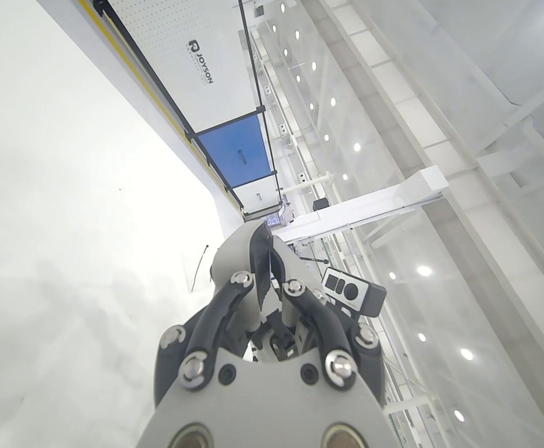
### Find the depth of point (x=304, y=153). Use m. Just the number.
5.49

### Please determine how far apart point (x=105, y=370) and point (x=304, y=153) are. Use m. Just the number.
5.78

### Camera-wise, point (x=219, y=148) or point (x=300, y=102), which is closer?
point (x=219, y=148)

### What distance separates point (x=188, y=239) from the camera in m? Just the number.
0.46

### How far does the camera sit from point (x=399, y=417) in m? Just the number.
3.72

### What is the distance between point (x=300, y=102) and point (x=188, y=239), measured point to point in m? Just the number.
6.06

